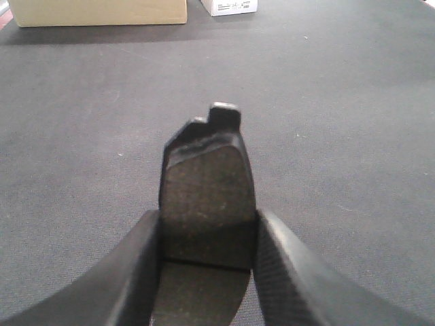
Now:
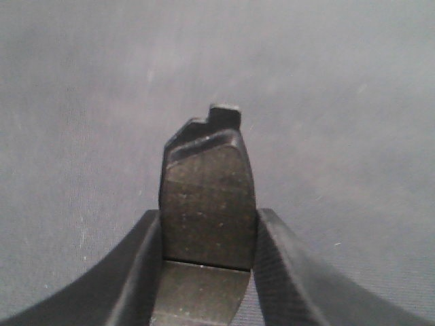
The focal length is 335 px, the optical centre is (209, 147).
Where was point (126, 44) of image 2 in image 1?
[96, 133]
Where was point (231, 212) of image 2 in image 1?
moved
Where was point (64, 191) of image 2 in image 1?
[51, 263]
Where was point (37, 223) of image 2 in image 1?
[29, 295]
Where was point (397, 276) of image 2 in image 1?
[357, 278]
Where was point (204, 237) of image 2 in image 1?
moved
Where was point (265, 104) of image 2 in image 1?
hidden
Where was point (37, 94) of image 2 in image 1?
[20, 186]
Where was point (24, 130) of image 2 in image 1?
[10, 217]
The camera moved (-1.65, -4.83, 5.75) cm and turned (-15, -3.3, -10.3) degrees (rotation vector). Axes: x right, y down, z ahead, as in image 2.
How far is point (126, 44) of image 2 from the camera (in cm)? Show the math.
Same point in image 1: (96, 133)
Lens distortion: small
Without the rotation = (96, 133) rotated by (15, 3.3, 10.3) degrees = (124, 24)
Shift in y = 24 - 44 = -20 px
Pixels from centre = 24 - 147 = -123 px
Depth = (focal length · move down - pixels from centre · move ahead) / shift = (335 · (-4.83) - (-123) · 5.75) / (-20) = (-1618.05 - (-707.25)) / (-20) = -910.8 / (-20) = 45.5 cm
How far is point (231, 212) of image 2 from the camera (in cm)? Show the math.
Same point in image 1: it moved, so can't triangulate
Estimated depth ≈ 11.7 cm
